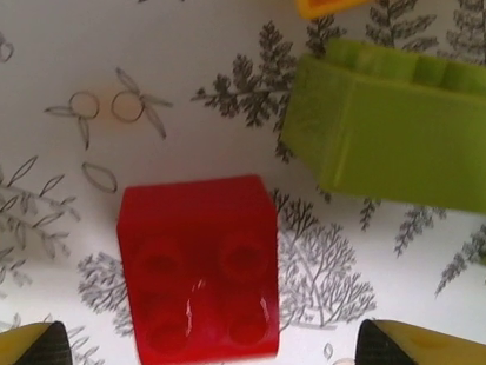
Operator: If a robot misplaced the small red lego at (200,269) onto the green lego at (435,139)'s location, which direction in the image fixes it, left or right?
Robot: Left
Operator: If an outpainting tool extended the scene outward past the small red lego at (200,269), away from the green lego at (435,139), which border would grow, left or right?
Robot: Left
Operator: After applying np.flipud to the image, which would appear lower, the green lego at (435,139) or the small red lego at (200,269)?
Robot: The green lego
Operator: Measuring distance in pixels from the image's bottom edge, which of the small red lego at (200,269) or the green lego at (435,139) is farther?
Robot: The green lego
